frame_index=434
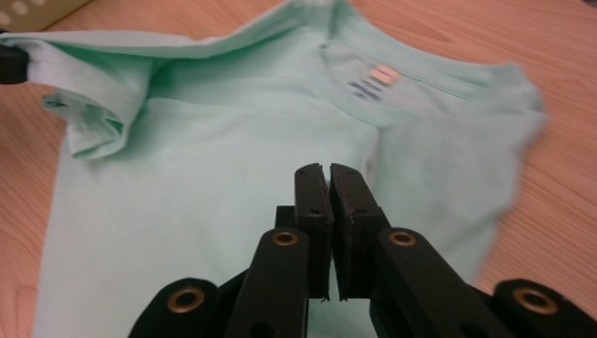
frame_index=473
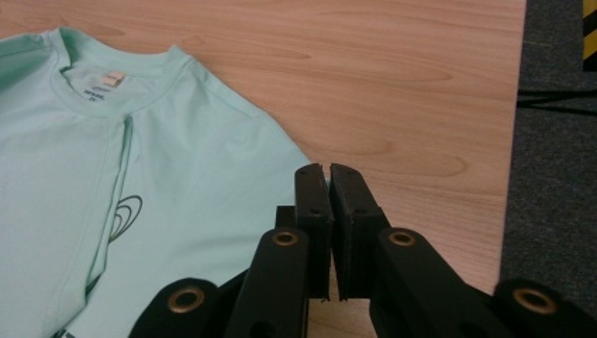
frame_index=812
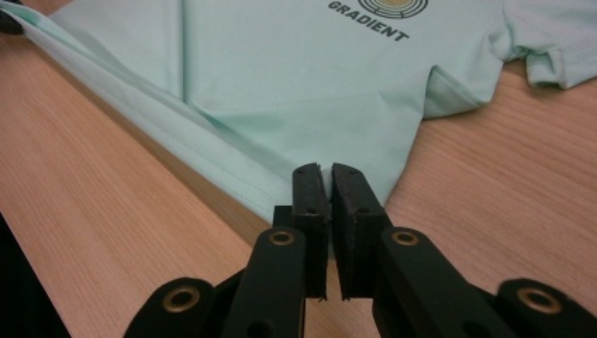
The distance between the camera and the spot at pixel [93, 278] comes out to 16 centimeters.
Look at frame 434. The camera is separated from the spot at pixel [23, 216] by 18 centimeters.
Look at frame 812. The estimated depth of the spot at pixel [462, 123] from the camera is 17 centimeters.
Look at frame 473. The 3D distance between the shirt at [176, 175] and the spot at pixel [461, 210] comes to 17 centimeters.
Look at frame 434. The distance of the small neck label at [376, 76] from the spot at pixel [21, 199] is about 23 centimeters.
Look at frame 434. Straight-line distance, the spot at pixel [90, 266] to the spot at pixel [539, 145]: 24 centimeters.
